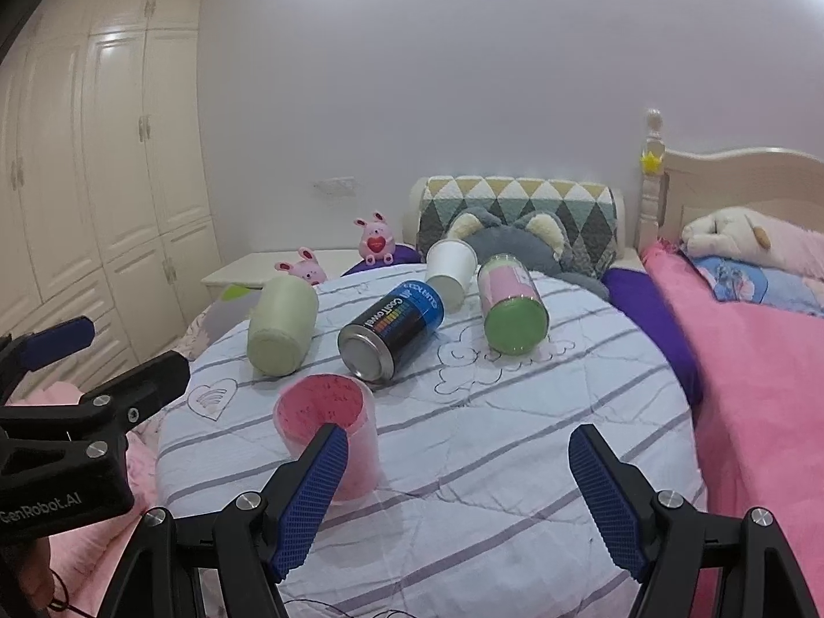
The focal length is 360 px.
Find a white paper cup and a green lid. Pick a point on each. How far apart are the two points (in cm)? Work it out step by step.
White paper cup: pixel (451, 260), depth ≈ 45.7 cm
Green lid: pixel (515, 323), depth ≈ 34.3 cm
Difference in the image plane ≈ 10.8 cm
Depth difference = 45.7 - 34.3 = 11.4 cm
Distance = √(difference in the image plane² + depth difference²) = √(10.8² + 11.4²) = 15.7 cm
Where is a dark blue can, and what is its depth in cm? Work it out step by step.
Location: (387, 335)
Edge pixels: (370, 307), (415, 354)
Size in pixels = √((415 - 370)² + (354 - 307)²) = 65 px
Physical size ≈ 6.1 cm
Distance = focal length · physical size / size in pixels = 360 · 6.1 / 65 = 33.8 cm
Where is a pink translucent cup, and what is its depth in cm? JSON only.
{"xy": [319, 398], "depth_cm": 23.1}
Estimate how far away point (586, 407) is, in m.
0.28
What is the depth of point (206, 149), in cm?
142.5
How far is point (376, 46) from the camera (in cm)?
101.3
